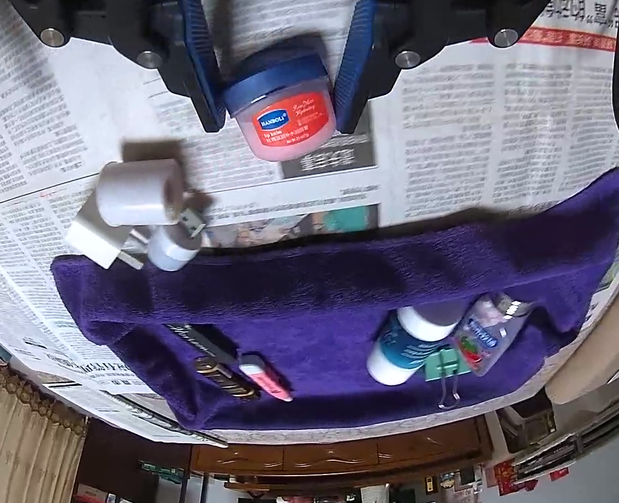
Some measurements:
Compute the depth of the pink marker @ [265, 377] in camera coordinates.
That's 0.253 m.
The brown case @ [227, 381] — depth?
Depth: 0.265 m.
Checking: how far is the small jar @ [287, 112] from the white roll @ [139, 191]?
Close to 0.065 m.
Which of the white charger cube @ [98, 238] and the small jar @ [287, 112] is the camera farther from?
That would be the white charger cube.
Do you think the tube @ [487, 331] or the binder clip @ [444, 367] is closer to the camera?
The tube is nearer.
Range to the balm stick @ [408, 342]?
Somewhere near 0.182 m.
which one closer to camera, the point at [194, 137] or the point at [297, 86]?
The point at [297, 86] is the nearer one.
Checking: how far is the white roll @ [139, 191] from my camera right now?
The white roll @ [139, 191] sits about 0.117 m away.
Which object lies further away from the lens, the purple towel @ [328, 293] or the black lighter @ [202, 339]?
The black lighter, it's more distant.
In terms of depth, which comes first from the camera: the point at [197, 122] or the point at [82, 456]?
I'd say the point at [197, 122].
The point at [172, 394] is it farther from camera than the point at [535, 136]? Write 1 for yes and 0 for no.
1
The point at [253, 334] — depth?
It's about 0.226 m away.
